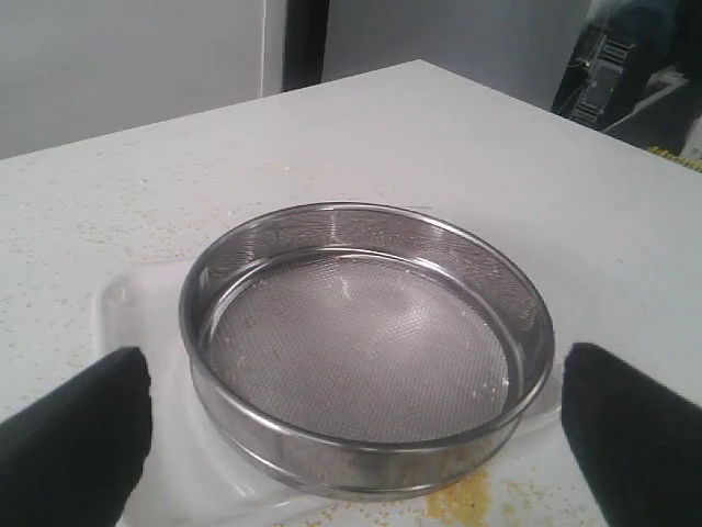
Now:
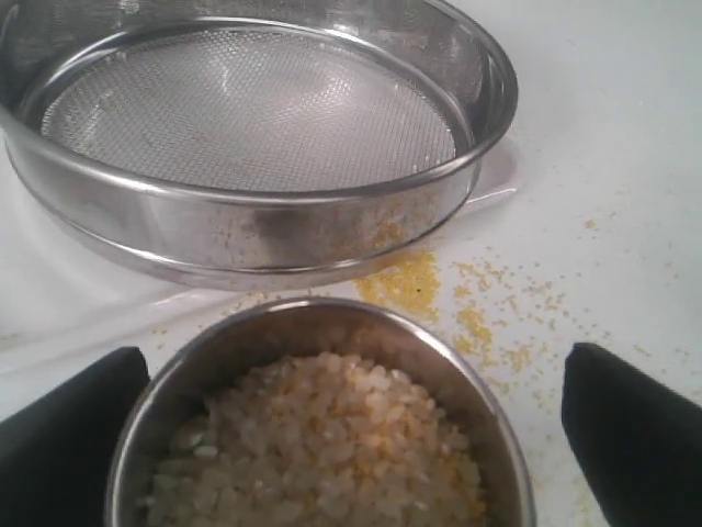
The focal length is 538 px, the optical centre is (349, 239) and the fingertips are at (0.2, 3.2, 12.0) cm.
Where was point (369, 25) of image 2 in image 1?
[446, 259]
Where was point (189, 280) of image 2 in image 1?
[303, 489]
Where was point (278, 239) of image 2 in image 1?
[370, 471]
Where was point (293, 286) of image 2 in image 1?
[378, 500]
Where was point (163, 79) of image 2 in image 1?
[291, 302]
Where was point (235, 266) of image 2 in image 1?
[336, 484]
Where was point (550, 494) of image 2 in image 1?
out of view
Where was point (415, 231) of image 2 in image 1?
[470, 461]
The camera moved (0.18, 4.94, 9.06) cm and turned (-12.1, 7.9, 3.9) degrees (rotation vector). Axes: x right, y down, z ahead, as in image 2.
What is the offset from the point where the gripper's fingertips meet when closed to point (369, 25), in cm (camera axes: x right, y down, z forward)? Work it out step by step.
In image 1: (446, 259)
Lens distortion: small
Without the rotation = (446, 259) rotated by (12.1, -7.9, -3.9) degrees = (369, 141)
Disparity in y = 141 - 25 = 116 px
Pixels from centre = 141 - 239 = -98 px
Depth = (focal length · move down - pixels from centre · move ahead) / disparity = (538 · 4.94 - (-98) · 9.06) / 116 = (2657.72 - (-887.88)) / 116 = 3545.6 / 116 = 30.6 cm
Right of the camera ≈ 1.1 cm
Down from the camera ≈ -12.0 cm
Offset = (right, down, depth) - fingertips = (1.1, -12.0, 30.6) - (0.2, 3.2, 12.0) = (0.9, -15.2, 18.6) cm
Would closing now pinch that exact spot? no
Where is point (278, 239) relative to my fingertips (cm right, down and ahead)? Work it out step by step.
In image 1: (370, 471)
Lens distortion: small
Without the rotation = (370, 471) rotated by (12.1, -7.9, -3.9) degrees = (308, 347)
Disparity in y = 347 - 239 = 108 px
Pixels from centre = 347 - 239 = 108 px
Depth = (focal length · move down - pixels from centre · move ahead) / disparity = (538 · 4.94 - 108 · 9.06) / 108 = (2657.72 - 978.48) / 108 = 1679.24 / 108 = 15.5 cm
Right of the camera = (x - centre x) · depth / focal length = (278 - 349) · 15.5 / 538 = -2.0 cm
Down from the camera = (y - centre y) · depth / focal length = (239 - 239) · 15.5 / 538 = 0.0 cm
Offset = (right, down, depth) - fingertips = (-2.0, 0.0, 15.5) - (0.2, 3.2, 12.0) = (-2.2, -3.2, 3.5) cm
Would closing now pinch that exact spot? no
